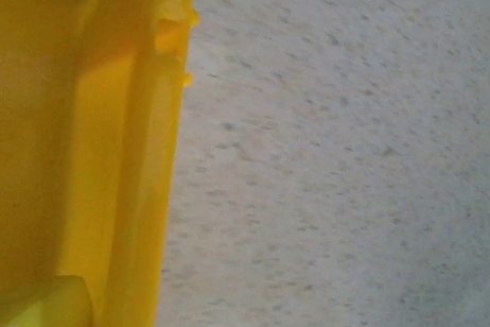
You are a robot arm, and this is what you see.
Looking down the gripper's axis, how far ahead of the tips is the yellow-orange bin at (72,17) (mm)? About 75mm
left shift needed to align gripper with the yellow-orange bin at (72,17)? Yep
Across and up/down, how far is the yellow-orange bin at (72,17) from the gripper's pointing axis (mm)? Left: 76mm; up: 50mm
